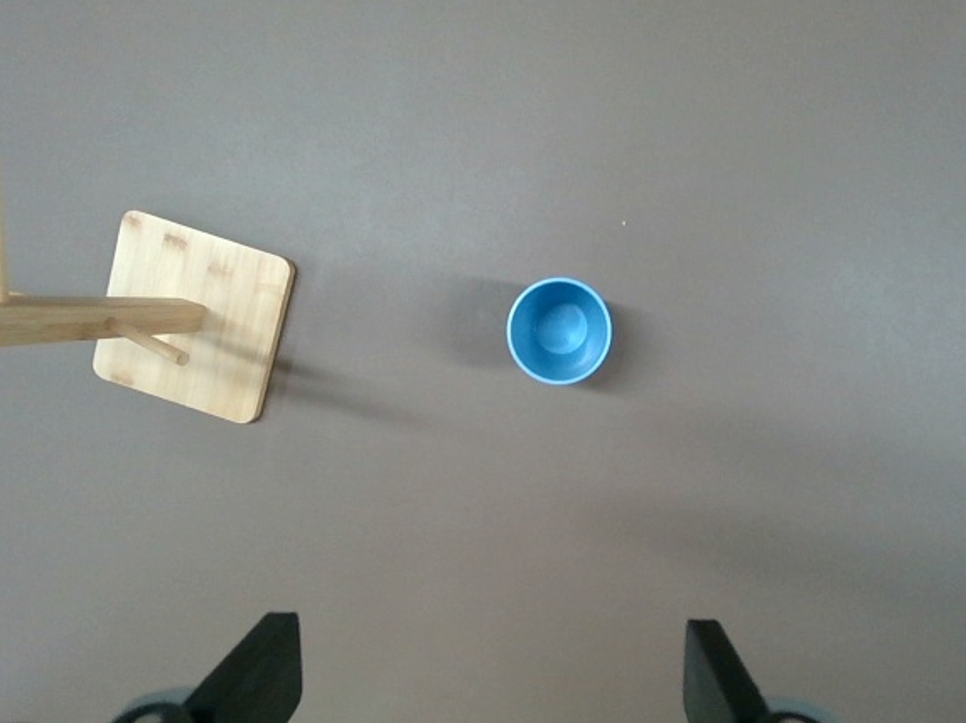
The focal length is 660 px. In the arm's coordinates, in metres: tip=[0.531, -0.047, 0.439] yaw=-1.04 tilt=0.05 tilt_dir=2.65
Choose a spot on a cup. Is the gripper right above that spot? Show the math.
Cup: at (562, 331)
Where the gripper would land: (546, 419)
Gap right in the image ≈ 0.016 m
Gap up in the image ≈ 0.081 m
Image right, in the arm's axes = (cos(yaw), sin(yaw)) = (cos(-1.04), sin(-1.04)) = (0.506, -0.862)
Image up, in the arm's axes = (-sin(yaw), cos(yaw)) = (0.862, 0.506)
Move = gap right × image right + gap up × image up = 0.016 × (0.506, -0.862) + 0.081 × (0.862, 0.506) = (0.078, 0.027) m
Goal = tip + move = (0.531, -0.047) + (0.078, 0.027) = (0.609, -0.020) m
Distance to move = √(0.078² + 0.027²) = 0.083 m
Lined up (within 0.02 m)? 0.083 ≥ 0.02, so no
